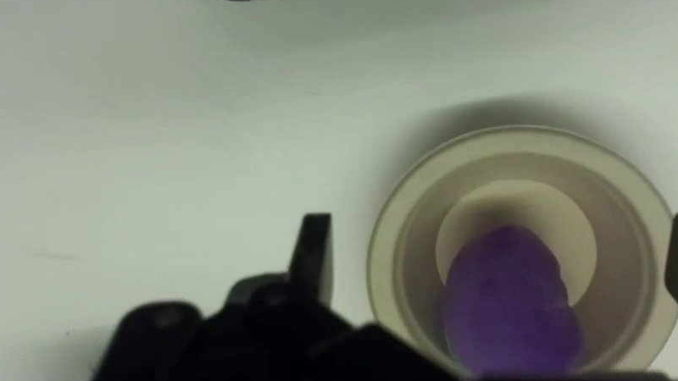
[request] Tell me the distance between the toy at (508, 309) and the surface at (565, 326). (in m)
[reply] 0.028 meters.
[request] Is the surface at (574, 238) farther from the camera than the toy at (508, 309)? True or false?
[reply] True.
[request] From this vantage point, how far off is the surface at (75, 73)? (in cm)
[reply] 37.6 centimeters.
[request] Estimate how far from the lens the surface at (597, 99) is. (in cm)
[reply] 32.3 centimeters.
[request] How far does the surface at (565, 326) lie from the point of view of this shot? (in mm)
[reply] 289 millimeters.
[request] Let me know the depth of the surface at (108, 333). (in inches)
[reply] 16.5 inches.
